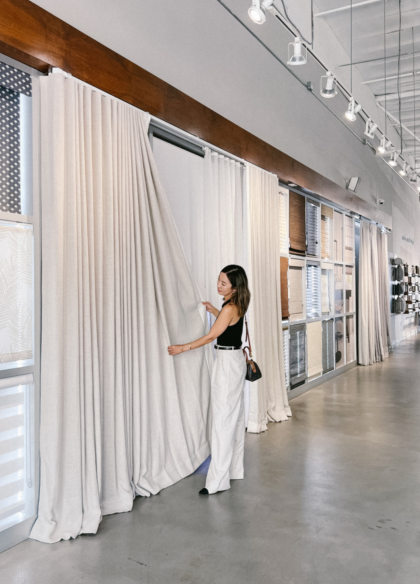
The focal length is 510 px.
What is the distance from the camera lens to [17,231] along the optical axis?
2868 millimetres

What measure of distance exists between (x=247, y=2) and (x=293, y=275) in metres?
3.23

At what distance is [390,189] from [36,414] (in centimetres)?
1232

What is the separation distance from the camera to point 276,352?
5650 mm

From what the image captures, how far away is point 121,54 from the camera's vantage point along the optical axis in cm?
362

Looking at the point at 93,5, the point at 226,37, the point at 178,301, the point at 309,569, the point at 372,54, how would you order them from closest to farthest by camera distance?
the point at 309,569, the point at 93,5, the point at 178,301, the point at 226,37, the point at 372,54

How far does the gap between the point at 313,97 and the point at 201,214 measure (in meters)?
4.05

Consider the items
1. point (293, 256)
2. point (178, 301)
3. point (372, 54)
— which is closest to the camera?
point (178, 301)

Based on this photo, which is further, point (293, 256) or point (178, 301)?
point (293, 256)

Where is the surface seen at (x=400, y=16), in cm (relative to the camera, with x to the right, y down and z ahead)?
(290, -419, 767)

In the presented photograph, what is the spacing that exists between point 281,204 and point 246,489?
3.83 metres

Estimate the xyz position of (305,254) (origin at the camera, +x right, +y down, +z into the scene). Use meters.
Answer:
(1.33, -0.52, 7.05)

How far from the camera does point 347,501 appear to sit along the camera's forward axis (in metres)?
3.42

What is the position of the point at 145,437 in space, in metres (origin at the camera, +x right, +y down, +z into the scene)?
(-0.45, 1.01, 3.51)

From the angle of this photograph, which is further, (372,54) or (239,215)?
(372,54)

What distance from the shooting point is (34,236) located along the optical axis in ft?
9.62

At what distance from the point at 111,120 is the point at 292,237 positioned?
369cm

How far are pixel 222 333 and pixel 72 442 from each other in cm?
128

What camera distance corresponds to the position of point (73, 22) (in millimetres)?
3191

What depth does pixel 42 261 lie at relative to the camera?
2.94 m

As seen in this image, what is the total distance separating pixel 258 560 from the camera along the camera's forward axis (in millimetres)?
2651

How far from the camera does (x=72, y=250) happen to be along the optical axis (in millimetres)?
2957

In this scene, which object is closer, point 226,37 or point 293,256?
point 226,37
